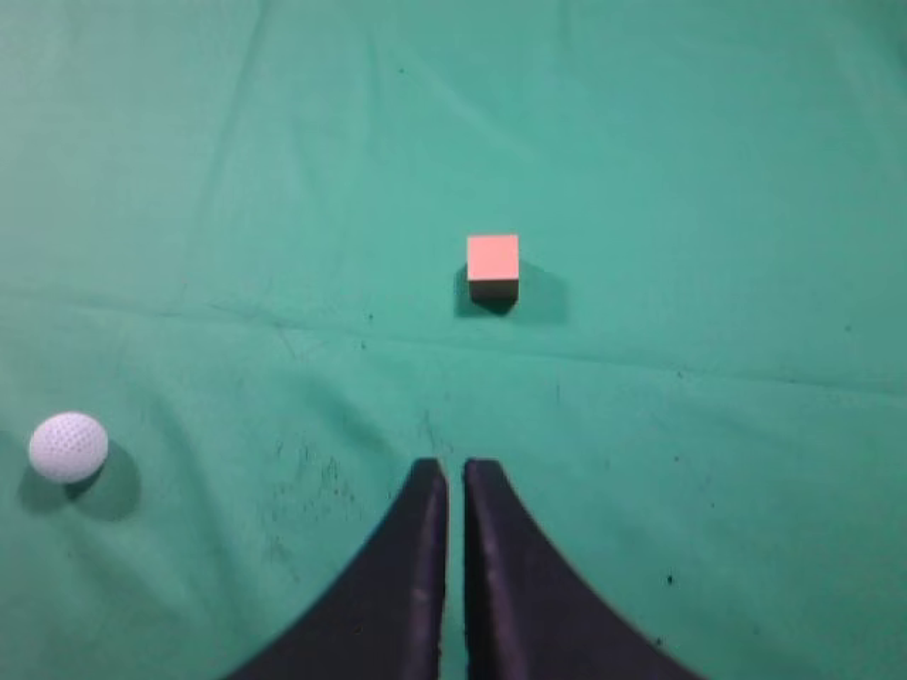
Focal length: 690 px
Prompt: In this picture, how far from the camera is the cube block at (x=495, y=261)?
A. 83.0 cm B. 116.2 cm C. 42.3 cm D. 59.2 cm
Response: C

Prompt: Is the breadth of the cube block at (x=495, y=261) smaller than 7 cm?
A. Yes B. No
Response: A

